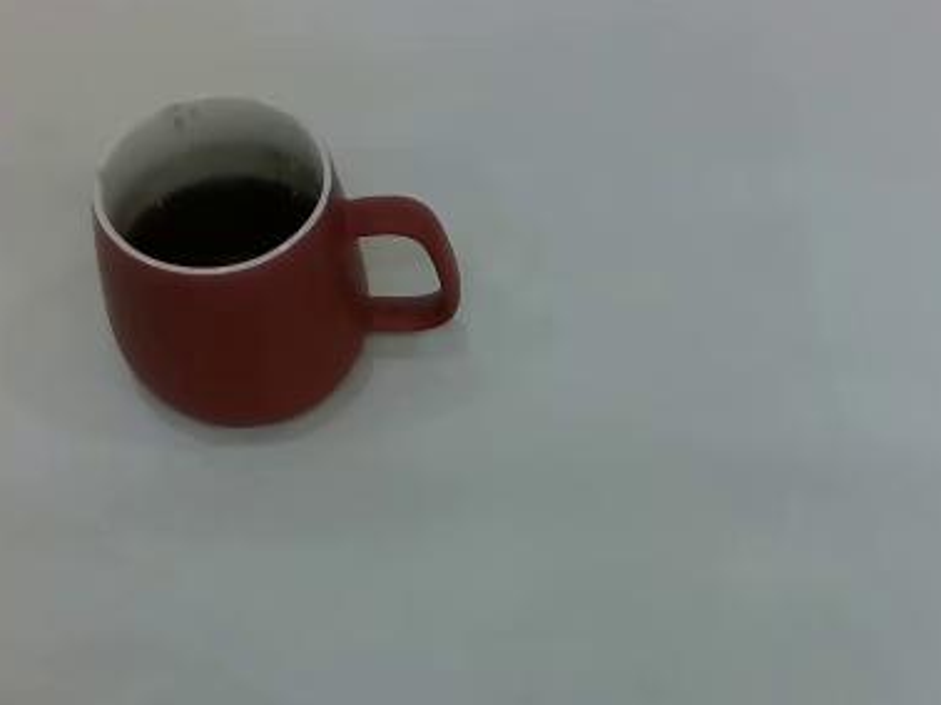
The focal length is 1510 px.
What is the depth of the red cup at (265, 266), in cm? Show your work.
Actual span ≈ 11.6 cm
Opposite edges: (165, 107), (340, 383)
Apparent span = √((340 − 165)² + (383 − 107)²) = 327 px
Distance from the camera = focal length × actual span ÷ apparent span = 1510 × 11.6 ÷ 327 = 53.6 cm
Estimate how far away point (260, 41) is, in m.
0.669
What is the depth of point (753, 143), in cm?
64.6
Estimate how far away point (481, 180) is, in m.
0.633
